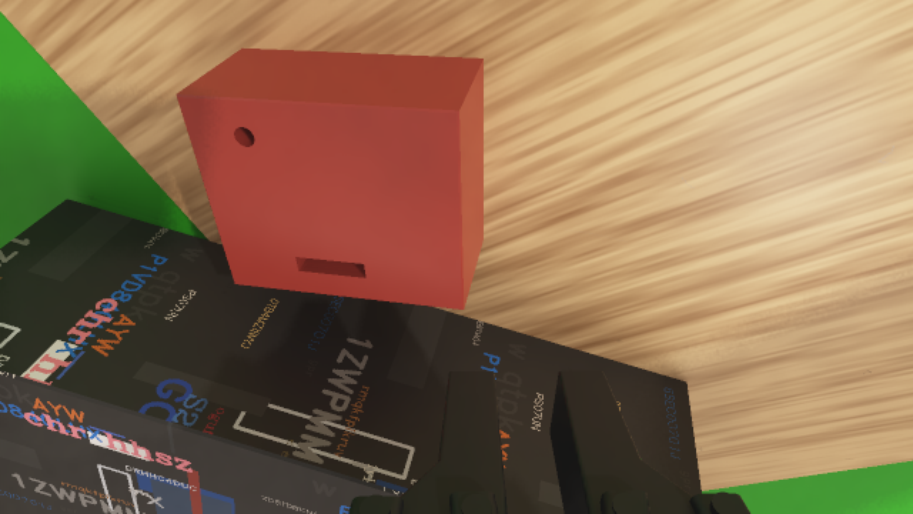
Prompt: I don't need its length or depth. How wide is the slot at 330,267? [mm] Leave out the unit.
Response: 5

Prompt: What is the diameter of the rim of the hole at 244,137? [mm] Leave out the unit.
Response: 5

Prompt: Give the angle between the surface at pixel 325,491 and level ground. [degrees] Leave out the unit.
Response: 0

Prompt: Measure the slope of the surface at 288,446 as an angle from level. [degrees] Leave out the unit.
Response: 90

